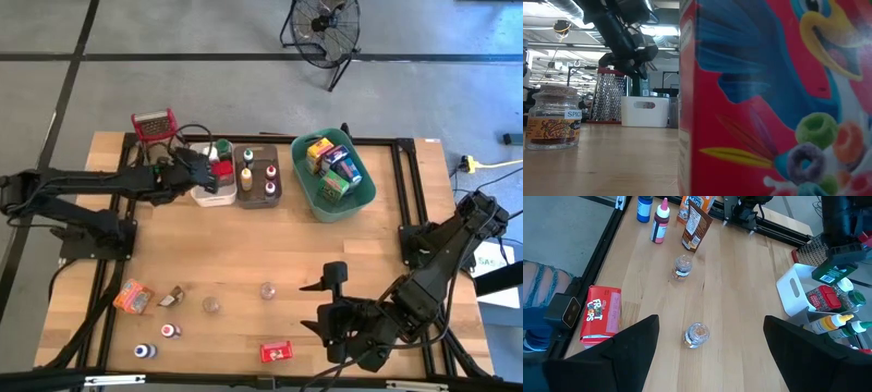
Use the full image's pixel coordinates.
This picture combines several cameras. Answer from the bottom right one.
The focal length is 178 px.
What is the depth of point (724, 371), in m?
0.362
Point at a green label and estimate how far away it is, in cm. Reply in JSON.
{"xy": [829, 272], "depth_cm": 41.1}
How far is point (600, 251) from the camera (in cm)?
39.7
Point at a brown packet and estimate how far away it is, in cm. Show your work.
Position in the image: (697, 226)
Edge pixels: (692, 251), (701, 209)
Size in pixels = sqrt((701 - 692)^2 + (251 - 209)^2) = 43 px
True size: about 11.1 cm
Distance = focal length * true size / size in pixels = 178 * 11.1 / 43 = 45.9 cm
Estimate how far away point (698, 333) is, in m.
0.324
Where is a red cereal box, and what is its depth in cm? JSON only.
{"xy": [599, 313], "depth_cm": 21.5}
